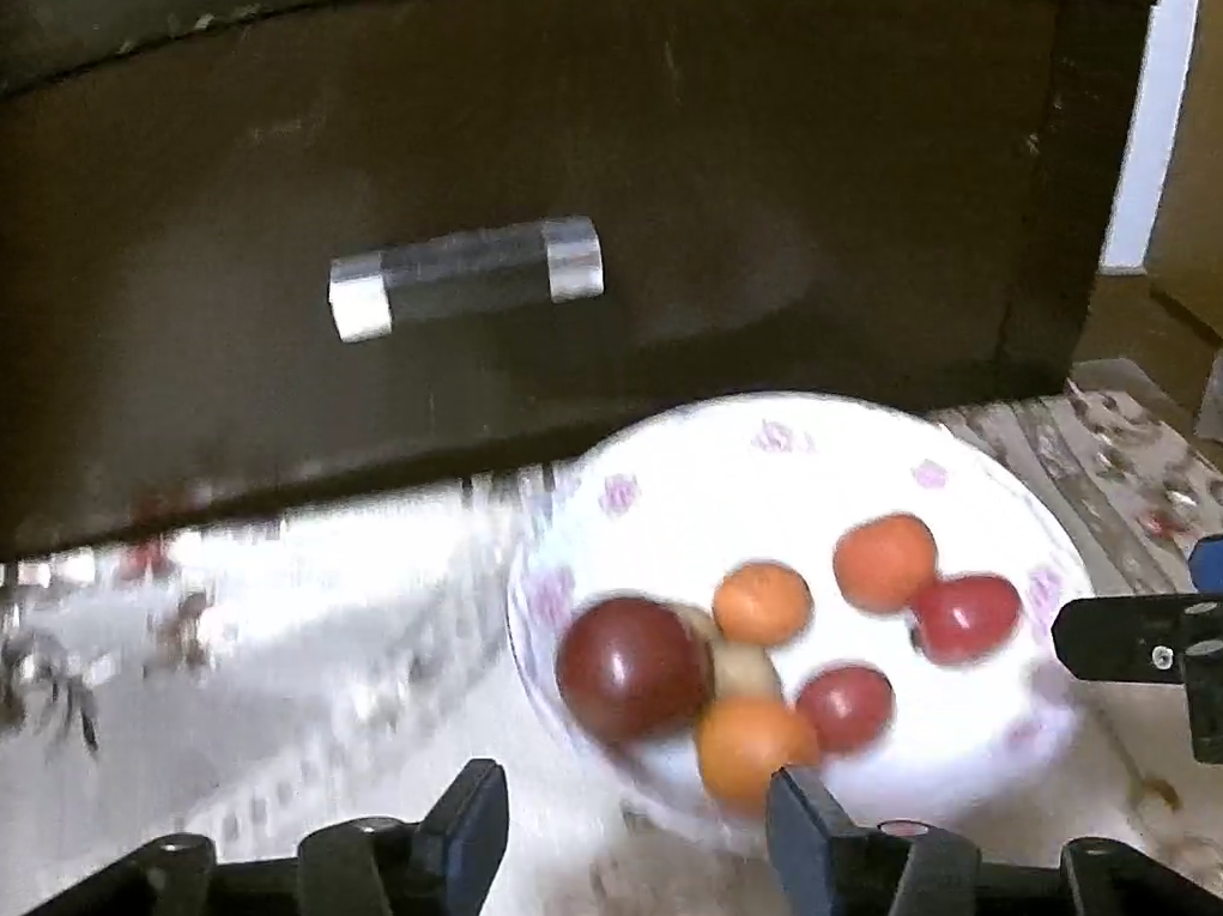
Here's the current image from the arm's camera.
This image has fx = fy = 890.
Answer up or down. In the frame, which way is the dark red round fruit near (630, 666) from the white flowered plate near (697, 493)?
down

The dark red round fruit near (630, 666) narrower than 0.88 inches? Reply YES or NO.
NO

